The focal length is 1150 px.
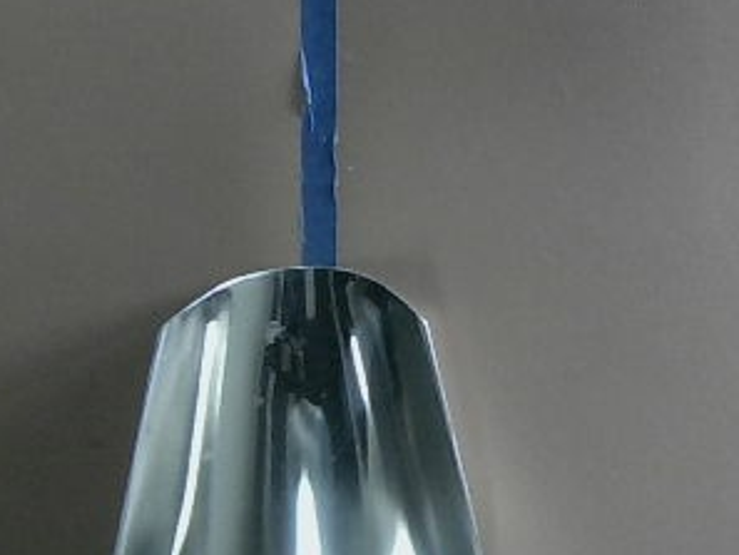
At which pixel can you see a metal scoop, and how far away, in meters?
(297, 536), 0.313 meters

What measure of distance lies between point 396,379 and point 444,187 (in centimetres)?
5.5

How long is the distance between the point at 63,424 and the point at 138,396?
2.2cm

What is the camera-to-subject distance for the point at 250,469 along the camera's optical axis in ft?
1.031

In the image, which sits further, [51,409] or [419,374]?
[51,409]

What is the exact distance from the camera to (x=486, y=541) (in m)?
0.333

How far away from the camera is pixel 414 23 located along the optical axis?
1.051 ft

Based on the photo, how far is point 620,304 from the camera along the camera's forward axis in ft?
1.057

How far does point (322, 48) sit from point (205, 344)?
0.286 ft

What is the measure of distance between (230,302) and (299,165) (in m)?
0.042

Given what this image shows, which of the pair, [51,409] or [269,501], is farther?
[51,409]

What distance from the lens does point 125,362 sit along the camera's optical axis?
1.106 ft

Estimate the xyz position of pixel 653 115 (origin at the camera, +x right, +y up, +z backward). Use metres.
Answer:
(0.080, 0.046, -0.316)

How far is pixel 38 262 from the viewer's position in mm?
337

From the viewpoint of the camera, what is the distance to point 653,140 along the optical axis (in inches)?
12.48

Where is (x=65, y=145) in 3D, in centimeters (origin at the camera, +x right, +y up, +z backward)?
(-8.4, 3.7, -33.3)

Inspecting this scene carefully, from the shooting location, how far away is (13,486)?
1.125 feet
